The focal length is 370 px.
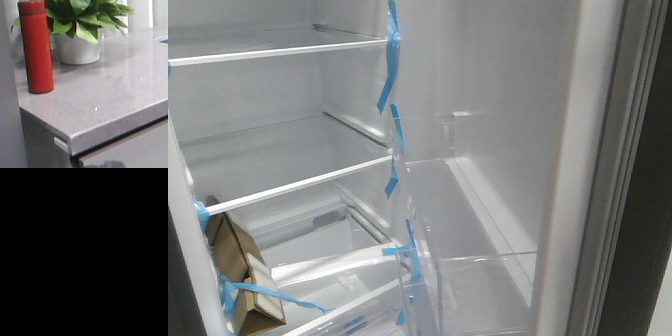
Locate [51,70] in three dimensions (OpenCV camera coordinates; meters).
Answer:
(-0.085, -0.034, 0.968)

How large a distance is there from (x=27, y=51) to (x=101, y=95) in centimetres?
21.5

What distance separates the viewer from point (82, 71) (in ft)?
3.691

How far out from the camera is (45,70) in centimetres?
94.9

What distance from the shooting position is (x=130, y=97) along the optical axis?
895 millimetres

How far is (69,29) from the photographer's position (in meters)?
1.073

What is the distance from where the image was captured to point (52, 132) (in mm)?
778

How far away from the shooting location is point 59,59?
4.077 ft

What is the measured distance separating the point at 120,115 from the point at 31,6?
1.104 ft

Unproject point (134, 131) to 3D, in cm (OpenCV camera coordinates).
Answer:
(11.6, 10.9, 84.7)

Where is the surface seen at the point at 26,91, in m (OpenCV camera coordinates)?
(-0.152, 0.019, 0.995)

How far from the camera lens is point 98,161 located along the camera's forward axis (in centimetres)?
78.0

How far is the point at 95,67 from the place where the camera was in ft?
3.771

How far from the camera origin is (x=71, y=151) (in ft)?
2.402
